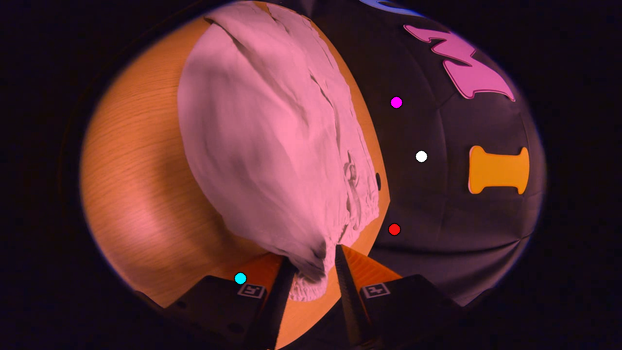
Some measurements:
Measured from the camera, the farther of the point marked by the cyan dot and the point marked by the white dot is the point marked by the white dot.
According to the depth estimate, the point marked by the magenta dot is 36.1 centimetres from the camera.
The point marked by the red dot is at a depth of 49.5 centimetres.
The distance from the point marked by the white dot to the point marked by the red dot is 31.7 centimetres.
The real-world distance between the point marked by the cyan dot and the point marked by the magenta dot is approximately 53.1 centimetres.
